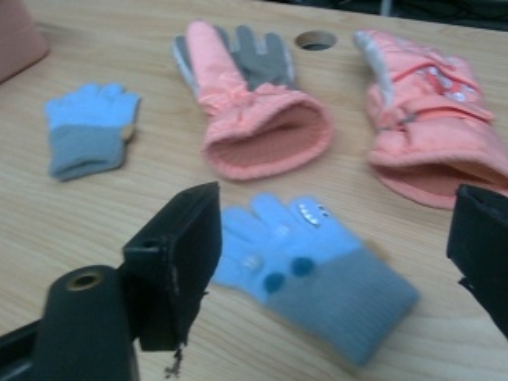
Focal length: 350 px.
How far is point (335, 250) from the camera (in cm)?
21.4
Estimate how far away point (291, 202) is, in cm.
24.9
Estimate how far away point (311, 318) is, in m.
0.186
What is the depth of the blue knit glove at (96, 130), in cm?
30.4
